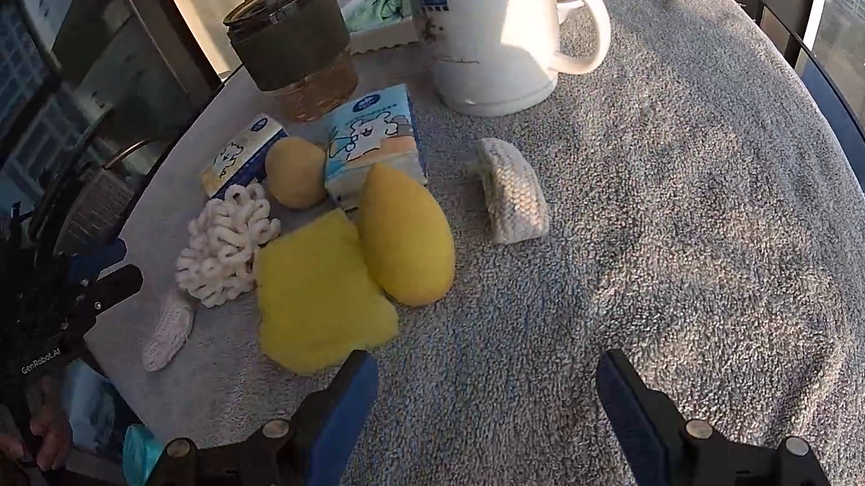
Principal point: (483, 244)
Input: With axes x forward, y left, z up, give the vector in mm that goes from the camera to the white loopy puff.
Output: (163, 136, 15)
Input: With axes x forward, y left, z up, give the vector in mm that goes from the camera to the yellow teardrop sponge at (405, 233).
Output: (144, 32, 10)
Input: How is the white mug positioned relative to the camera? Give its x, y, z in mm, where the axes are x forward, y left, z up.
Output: (164, -2, 126)
